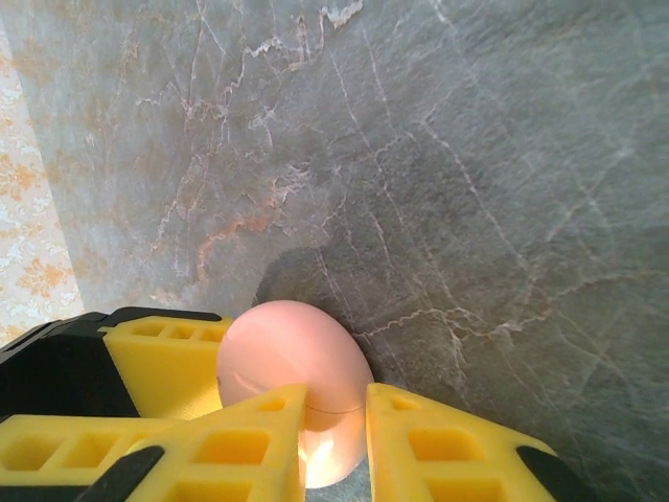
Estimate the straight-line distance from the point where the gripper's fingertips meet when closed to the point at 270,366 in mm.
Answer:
20

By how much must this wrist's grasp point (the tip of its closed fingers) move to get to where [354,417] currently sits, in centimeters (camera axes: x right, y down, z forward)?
(0.3, 0.5, 0.2)

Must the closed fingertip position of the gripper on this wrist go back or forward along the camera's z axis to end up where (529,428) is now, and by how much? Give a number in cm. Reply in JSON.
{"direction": "back", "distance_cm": 1.9}

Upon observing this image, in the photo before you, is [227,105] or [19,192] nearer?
[227,105]

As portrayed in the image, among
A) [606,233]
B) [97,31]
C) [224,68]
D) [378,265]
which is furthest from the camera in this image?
[97,31]

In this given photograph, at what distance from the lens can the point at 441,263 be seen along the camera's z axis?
3.14 inches

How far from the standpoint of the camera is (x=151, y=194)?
0.205 meters

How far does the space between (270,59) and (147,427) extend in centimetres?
9.3

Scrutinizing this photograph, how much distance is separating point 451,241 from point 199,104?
106mm

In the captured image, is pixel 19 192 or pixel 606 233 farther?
pixel 19 192

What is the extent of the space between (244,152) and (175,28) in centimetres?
5.6

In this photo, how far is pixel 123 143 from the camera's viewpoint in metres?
0.220

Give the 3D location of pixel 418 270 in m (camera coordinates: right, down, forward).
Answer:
(0.017, 0.005, 0.085)

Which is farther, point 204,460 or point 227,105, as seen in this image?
point 227,105

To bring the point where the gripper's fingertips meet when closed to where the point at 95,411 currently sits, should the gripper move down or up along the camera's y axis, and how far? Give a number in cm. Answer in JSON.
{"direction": "down", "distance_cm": 2.1}

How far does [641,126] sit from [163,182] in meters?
0.182

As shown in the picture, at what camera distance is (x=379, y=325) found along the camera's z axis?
98 millimetres

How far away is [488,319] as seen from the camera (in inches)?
2.94

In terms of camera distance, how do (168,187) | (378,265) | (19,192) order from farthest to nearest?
(19,192) → (168,187) → (378,265)

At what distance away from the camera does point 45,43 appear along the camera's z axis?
1.019 feet

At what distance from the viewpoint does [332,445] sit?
3.73 inches

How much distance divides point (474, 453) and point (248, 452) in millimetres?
39

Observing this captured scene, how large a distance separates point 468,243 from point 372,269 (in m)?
0.027

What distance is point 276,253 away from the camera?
0.126 metres

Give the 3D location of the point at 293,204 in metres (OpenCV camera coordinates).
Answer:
(-0.013, -0.012, 0.113)

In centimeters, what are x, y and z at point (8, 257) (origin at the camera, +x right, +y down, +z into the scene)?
(-45.2, 1.4, 55.4)

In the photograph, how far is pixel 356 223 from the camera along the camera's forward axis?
95mm
